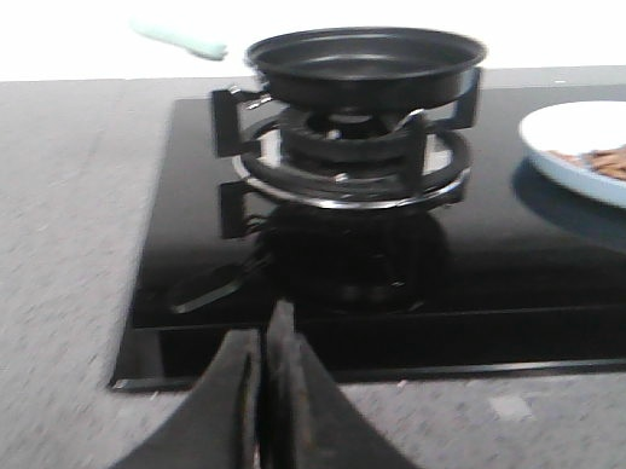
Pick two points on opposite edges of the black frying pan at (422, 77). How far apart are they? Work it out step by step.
Real size ≈ 13.4 cm
Opposite edges: (258, 70), (473, 70)
Size in the image = 473 - 258 = 215 px
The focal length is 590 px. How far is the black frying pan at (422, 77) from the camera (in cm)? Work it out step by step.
Depth = focal length * real size / size in the image = 590 * 13.4 / 215 = 36.8 cm
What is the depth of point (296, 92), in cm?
36.9
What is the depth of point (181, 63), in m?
0.69
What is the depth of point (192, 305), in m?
0.30
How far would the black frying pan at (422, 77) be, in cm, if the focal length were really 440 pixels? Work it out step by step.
Depth = focal length * real size / size in the image = 440 * 13.4 / 215 = 27.4 cm
